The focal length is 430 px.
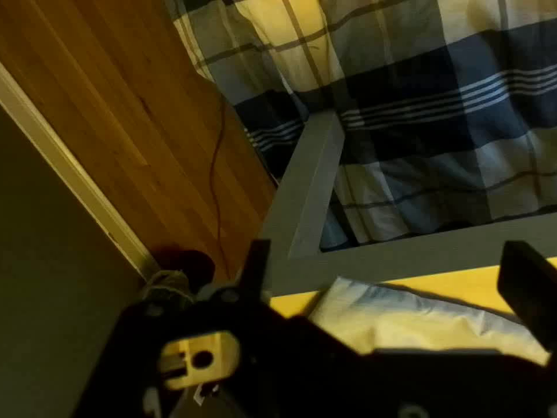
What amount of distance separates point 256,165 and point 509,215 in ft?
3.33

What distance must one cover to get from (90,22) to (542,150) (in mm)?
1358

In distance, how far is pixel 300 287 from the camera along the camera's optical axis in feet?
1.17

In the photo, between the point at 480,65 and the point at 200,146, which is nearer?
the point at 480,65

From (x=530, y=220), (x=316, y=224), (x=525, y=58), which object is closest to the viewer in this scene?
(x=530, y=220)

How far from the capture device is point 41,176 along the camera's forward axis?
5.255ft

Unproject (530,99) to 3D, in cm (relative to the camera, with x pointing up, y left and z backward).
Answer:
(15.2, -35.0, -57.3)

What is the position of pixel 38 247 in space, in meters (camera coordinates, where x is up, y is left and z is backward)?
(-0.130, 0.820, -1.507)

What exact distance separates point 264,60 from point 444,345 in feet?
1.66

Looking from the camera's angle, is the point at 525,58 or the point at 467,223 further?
the point at 467,223

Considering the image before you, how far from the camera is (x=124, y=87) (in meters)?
1.50

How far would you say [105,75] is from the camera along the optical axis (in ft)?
4.90

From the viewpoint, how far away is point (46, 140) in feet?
5.38

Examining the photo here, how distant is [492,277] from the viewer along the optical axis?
298 mm

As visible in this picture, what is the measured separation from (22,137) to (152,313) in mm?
1741

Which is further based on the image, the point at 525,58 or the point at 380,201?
the point at 380,201

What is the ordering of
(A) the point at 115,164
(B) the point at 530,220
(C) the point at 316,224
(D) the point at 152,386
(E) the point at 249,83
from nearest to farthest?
(D) the point at 152,386 < (B) the point at 530,220 < (C) the point at 316,224 < (E) the point at 249,83 < (A) the point at 115,164

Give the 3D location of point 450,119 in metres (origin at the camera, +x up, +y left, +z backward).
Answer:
(0.129, -0.248, -0.600)

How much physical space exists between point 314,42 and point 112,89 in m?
1.11

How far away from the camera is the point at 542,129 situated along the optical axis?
59.7cm

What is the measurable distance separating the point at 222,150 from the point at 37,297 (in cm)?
78.6

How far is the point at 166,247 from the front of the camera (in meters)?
1.92

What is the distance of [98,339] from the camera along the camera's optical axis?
5.258ft
